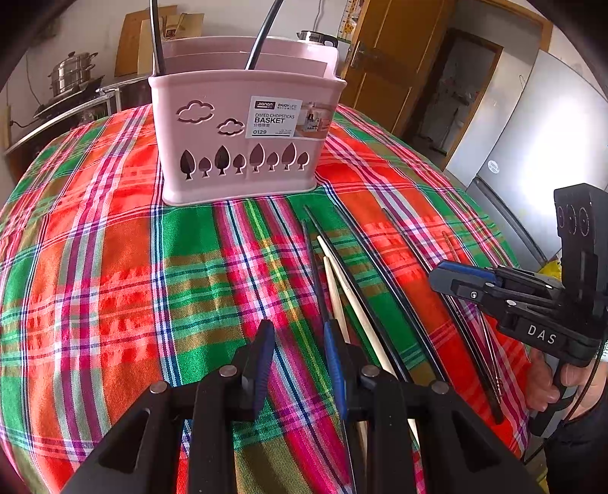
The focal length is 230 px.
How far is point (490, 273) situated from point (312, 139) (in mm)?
183

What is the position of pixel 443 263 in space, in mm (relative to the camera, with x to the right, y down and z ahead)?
(117, -2, 166)

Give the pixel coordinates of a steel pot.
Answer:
[72, 72]

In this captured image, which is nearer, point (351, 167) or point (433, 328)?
point (433, 328)

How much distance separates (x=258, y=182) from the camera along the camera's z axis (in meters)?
0.191

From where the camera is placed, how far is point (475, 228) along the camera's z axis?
0.857 feet

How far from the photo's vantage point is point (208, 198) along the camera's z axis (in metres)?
0.180

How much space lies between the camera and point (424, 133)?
2.737 meters

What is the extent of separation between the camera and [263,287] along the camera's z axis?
14.5 cm

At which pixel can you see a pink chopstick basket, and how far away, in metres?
[243,137], 0.151 metres

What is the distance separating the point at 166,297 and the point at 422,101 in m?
3.442

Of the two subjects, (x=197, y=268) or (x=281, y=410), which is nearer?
(x=281, y=410)

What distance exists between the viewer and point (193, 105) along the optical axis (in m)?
0.115

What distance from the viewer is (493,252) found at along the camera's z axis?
241mm

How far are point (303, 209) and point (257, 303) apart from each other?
0.316 feet

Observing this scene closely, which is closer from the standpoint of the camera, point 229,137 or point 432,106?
point 229,137

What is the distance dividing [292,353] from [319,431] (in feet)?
0.153

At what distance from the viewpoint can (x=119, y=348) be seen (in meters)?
0.098

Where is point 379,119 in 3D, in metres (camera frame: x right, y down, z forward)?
(0.550, -1.030, 1.337)
